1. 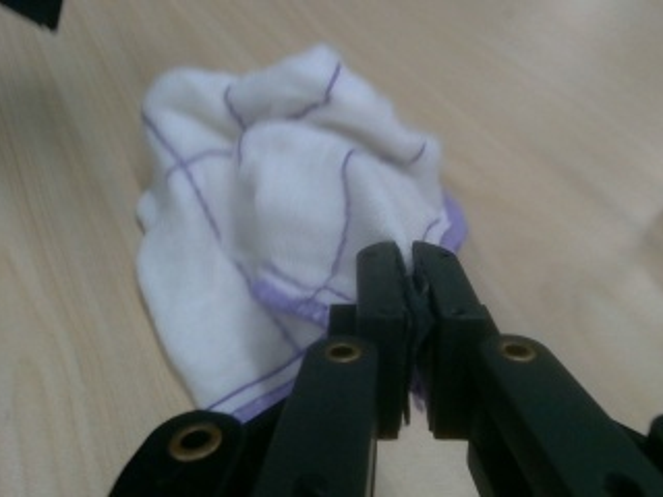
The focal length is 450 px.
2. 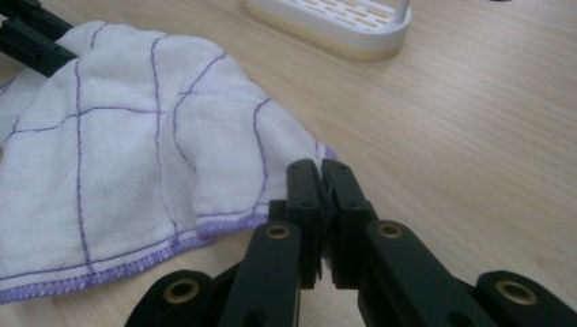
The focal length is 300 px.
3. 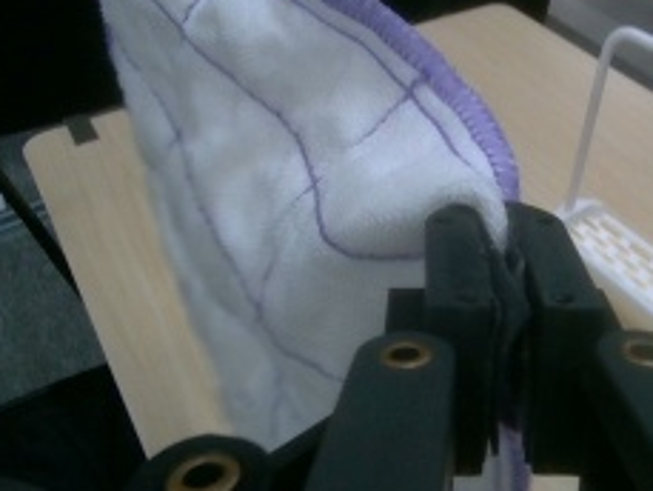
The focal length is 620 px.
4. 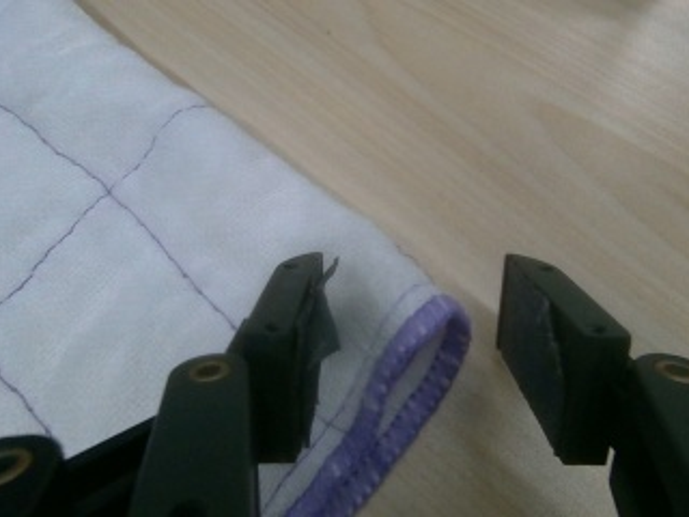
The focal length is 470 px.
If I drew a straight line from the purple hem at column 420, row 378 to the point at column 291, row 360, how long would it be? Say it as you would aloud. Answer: fifty millimetres
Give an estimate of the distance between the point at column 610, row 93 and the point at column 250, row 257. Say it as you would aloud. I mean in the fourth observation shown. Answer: one hundred twenty-two millimetres
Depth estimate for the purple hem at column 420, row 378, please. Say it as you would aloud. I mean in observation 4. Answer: one hundred eight millimetres
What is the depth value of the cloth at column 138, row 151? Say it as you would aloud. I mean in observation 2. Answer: one hundred seventy-two millimetres
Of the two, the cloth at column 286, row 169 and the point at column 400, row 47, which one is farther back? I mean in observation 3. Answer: the cloth at column 286, row 169
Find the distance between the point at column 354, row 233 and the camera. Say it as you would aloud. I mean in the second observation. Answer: seventy-six millimetres
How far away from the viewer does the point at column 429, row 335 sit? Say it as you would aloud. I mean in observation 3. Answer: seventy-three millimetres
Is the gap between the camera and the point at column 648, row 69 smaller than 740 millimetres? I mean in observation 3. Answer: nope
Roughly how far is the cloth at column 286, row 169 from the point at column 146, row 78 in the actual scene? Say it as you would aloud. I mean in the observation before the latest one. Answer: seventy-one millimetres
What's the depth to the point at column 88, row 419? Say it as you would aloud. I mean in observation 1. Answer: one hundred forty-six millimetres
